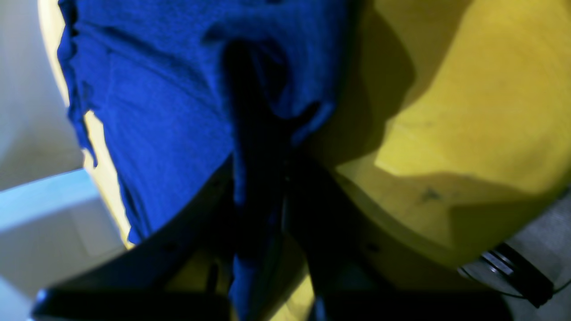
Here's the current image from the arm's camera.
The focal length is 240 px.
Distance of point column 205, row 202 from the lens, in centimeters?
Approximately 7.6 cm
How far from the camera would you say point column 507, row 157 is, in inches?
Approximately 3.1 in
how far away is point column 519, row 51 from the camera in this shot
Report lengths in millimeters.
Approximately 70 mm
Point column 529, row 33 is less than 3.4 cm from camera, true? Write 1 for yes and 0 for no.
0
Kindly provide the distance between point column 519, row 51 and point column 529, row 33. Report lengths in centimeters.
Approximately 0.5 cm
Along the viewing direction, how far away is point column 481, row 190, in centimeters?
Approximately 8.8 cm
